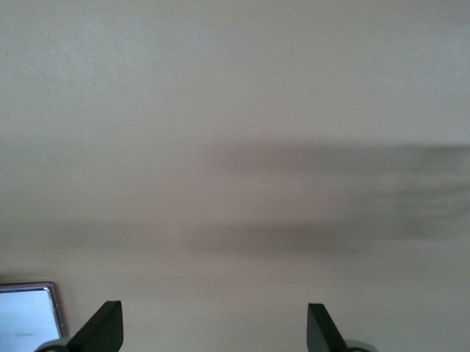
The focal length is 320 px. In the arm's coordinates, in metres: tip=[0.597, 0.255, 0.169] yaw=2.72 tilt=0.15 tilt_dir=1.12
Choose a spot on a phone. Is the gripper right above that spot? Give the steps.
Phone: pixel (22, 313)
Where the gripper would land: (227, 210)
Offset right in the image ≈ -0.230 m
Offset up in the image ≈ -0.113 m
Image right, in the arm's axes = (cos(yaw), sin(yaw)) = (cos(2.72), sin(2.72)) = (-0.912, 0.409)
Image up, in the arm's axes = (-sin(yaw), cos(yaw)) = (-0.409, -0.912)
Move = offset right × image right + offset up × image up = -0.230 × (-0.912, 0.409) + (-0.113) × (-0.409, -0.912) = (0.256, 0.009) m
Goal = tip + move = (0.597, 0.255) + (0.256, 0.009) = (0.853, 0.264) m
Length of the move = √(0.256² + 0.009²) = 0.256 m
Lined up (within 0.02 m)? 0.256 ≥ 0.02, so no
